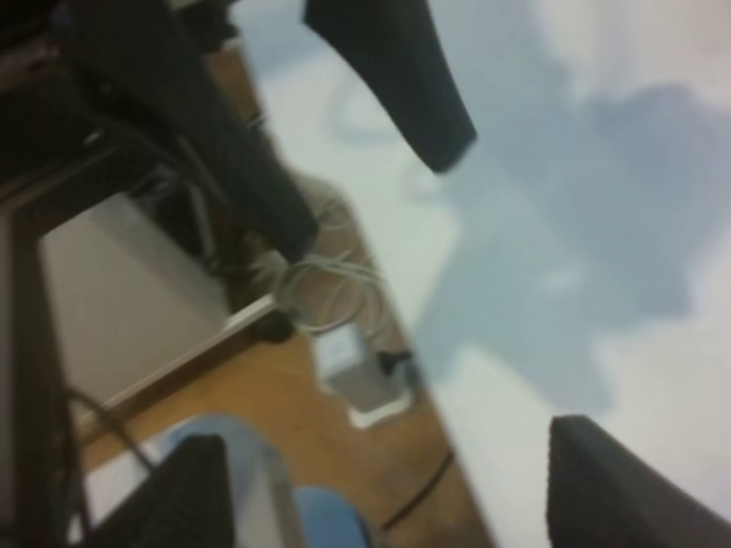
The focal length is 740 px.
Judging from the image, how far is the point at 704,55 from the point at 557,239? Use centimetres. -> 11.6
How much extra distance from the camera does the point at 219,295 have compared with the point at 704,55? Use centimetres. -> 143.1
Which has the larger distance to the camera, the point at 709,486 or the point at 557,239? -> point at 557,239
